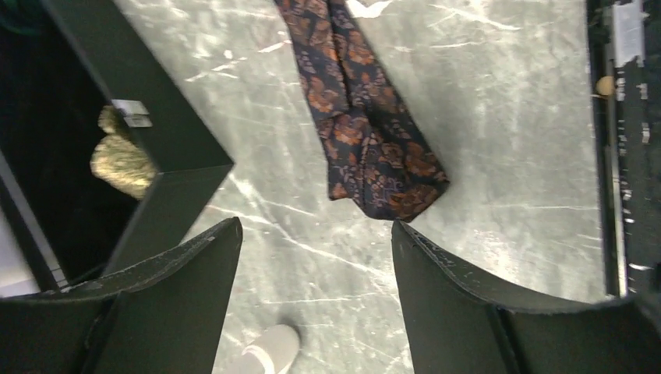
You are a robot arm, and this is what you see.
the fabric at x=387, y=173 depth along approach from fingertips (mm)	54
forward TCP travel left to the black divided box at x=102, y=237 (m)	0.103
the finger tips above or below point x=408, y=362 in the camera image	above
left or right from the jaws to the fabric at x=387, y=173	right
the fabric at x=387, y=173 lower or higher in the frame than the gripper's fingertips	higher
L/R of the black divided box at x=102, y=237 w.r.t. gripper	left
